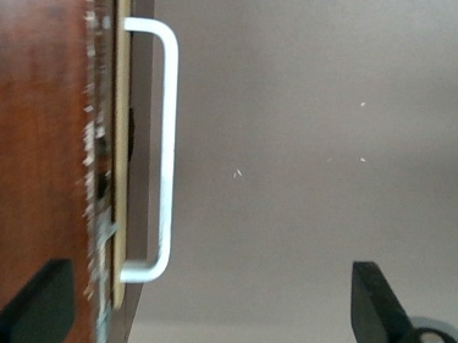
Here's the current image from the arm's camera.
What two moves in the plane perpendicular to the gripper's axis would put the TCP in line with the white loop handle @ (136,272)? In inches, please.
2.3 inches left, 2.1 inches down.

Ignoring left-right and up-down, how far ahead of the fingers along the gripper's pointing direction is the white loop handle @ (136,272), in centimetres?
13.2 centimetres.

